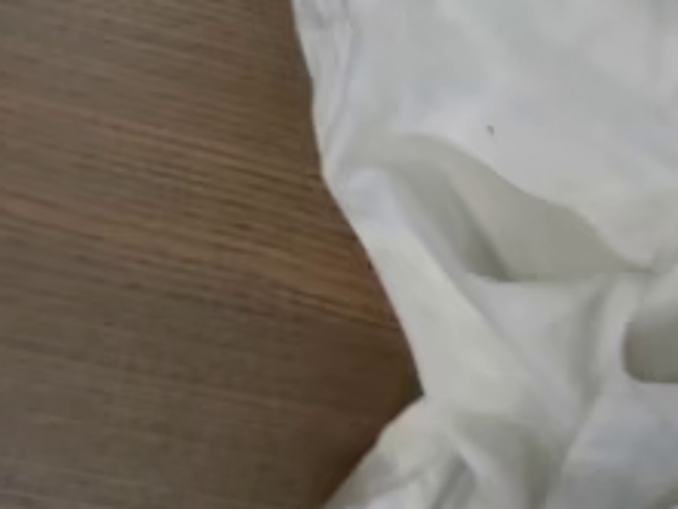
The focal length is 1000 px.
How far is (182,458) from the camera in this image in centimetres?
27.8

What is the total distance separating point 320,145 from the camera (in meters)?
0.253

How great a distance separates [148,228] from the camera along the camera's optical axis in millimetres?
266

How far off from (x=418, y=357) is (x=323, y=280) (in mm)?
33

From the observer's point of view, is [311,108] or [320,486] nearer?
[311,108]

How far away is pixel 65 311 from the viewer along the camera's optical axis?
0.273 metres

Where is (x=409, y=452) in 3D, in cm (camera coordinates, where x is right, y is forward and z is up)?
(1.9, 25.7, -5.1)

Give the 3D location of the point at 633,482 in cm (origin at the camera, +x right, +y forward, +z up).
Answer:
(7.1, 23.2, -5.6)

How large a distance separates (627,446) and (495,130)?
0.082 metres

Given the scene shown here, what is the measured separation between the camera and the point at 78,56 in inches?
10.20

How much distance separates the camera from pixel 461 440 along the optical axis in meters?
0.244

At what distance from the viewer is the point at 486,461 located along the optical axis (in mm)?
242

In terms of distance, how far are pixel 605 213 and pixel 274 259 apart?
8.6cm

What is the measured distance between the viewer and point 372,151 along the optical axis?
0.242m

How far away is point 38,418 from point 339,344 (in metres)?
0.083

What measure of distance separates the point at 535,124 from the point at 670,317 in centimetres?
5.6

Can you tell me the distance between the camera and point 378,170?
240 millimetres

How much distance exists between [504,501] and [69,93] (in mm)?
148

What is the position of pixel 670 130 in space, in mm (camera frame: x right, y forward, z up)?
(78, 227, 29)
